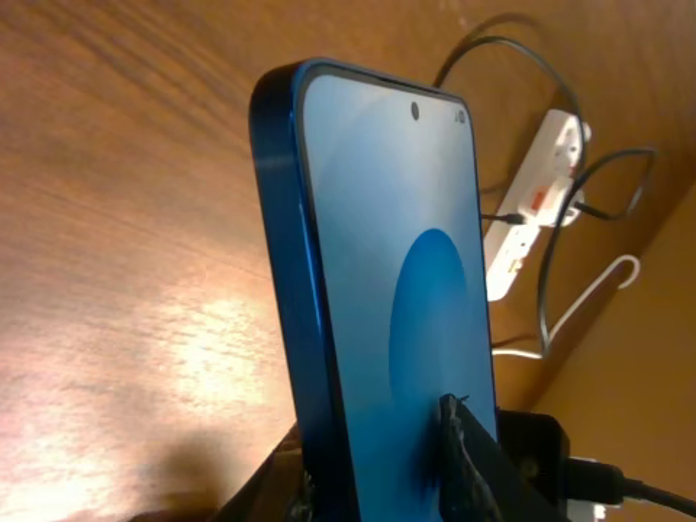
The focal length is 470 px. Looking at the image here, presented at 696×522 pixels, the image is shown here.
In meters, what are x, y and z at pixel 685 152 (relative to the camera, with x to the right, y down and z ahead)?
(0.530, -0.170, 0.688)

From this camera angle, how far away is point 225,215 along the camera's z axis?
31.3cm

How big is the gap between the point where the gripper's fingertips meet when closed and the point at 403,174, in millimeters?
52

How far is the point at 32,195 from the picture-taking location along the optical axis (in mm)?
250

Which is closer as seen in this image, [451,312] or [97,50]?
[451,312]

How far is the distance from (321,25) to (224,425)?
318 mm

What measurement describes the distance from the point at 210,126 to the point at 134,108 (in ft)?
0.134

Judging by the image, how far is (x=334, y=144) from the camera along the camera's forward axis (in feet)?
0.253

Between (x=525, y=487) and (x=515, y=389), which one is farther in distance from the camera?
(x=515, y=389)

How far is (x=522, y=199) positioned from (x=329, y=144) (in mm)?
413

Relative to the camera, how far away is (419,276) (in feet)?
0.345

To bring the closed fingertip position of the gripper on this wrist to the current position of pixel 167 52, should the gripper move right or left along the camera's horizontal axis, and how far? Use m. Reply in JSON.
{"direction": "left", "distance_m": 0.100}

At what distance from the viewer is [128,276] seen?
29.7 centimetres

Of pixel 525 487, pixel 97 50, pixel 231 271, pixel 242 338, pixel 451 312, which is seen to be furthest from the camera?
pixel 242 338

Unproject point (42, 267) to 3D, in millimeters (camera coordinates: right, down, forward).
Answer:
(-164, 4, 269)

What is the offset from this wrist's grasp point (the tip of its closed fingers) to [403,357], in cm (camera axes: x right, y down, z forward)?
(0.3, -1.4, 0.1)

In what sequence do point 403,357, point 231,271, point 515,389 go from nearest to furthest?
point 403,357
point 231,271
point 515,389

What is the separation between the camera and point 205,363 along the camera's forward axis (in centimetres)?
36.3

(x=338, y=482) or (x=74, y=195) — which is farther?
(x=74, y=195)

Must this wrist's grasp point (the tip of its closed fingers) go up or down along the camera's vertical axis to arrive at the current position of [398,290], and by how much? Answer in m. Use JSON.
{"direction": "up", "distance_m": 0.028}

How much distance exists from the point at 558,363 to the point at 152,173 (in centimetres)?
74.7

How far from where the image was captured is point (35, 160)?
243 millimetres

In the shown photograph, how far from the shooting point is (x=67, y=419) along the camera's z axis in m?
0.322

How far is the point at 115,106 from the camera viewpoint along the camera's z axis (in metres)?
0.250

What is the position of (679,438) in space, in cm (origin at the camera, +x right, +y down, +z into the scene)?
(51.0, 27.4, 67.3)

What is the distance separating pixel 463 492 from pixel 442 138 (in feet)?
0.266

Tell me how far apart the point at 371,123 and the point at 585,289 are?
729mm
